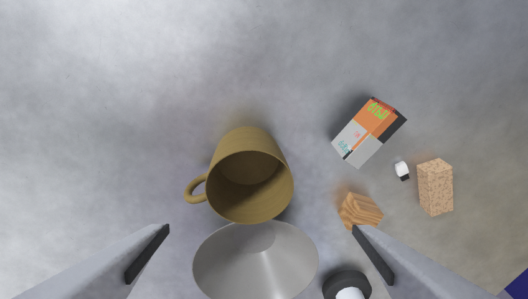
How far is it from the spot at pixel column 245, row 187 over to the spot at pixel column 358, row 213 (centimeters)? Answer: 16.6
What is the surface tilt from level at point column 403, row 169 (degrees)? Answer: 2
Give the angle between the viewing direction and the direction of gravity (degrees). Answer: 26
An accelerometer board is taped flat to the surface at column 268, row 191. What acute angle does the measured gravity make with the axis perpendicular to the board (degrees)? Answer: 85
